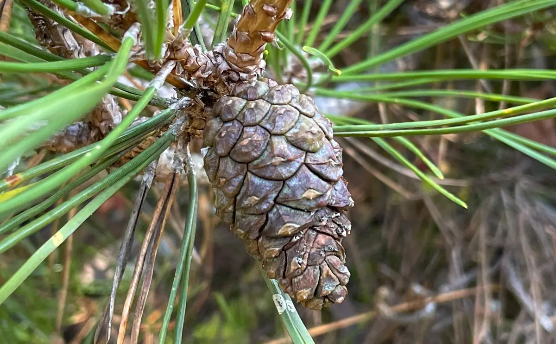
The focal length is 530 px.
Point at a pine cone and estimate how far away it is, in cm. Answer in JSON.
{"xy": [281, 188], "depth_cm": 13.1}
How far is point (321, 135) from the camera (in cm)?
13.5
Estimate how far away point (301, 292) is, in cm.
13.2
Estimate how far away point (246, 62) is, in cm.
13.9
